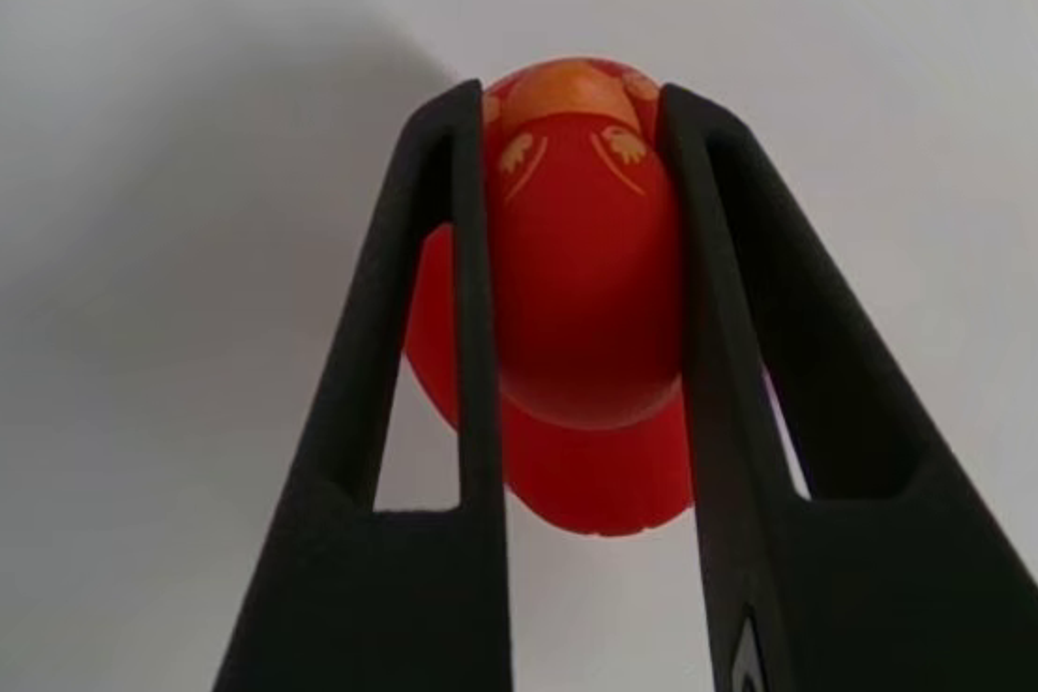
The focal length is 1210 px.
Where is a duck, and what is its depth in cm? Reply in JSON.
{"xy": [581, 280], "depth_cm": 11.4}
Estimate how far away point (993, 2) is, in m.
0.207
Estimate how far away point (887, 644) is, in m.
0.068
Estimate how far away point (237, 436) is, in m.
0.174
